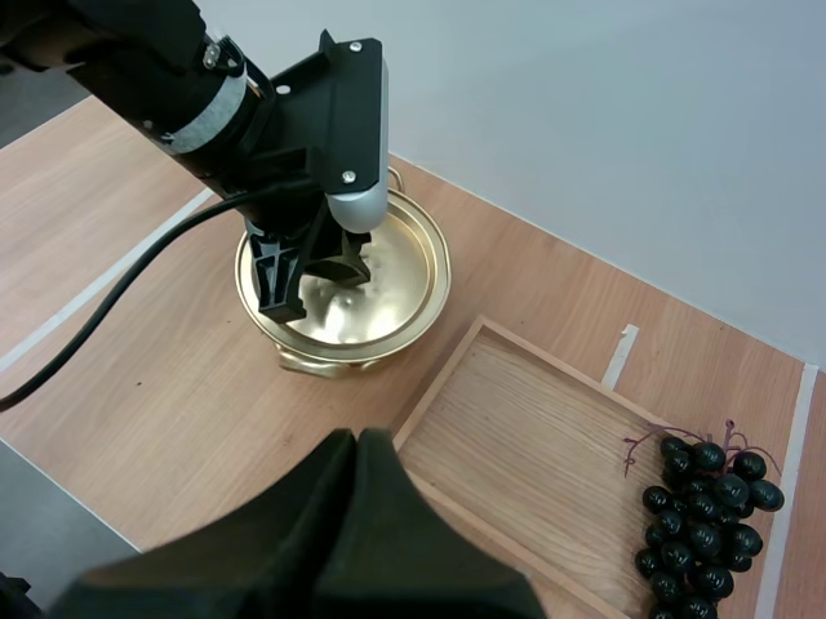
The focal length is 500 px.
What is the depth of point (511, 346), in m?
0.446
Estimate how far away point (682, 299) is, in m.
0.506
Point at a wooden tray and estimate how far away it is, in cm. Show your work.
Position in the image: (511, 445)
Opposite edges: (417, 406), (643, 539)
Apparent span = sqrt((643 - 417)**2 + (539 - 406)**2) = 262 px
Physical span ~ 20.0 cm
Depth = focal length * physical span / apparent span = 500 * 20.0 / 262 = 38.2 cm
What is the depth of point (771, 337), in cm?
48.0
